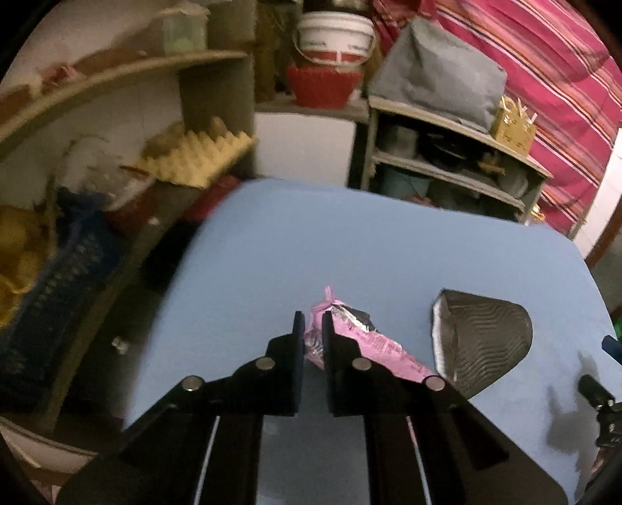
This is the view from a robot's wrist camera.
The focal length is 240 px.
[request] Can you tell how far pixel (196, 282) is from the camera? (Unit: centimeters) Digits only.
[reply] 20.4
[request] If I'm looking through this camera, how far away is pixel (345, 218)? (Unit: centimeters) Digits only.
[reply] 27.2
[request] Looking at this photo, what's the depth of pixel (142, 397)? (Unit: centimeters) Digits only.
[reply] 12.5
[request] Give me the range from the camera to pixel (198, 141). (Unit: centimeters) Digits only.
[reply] 58.2
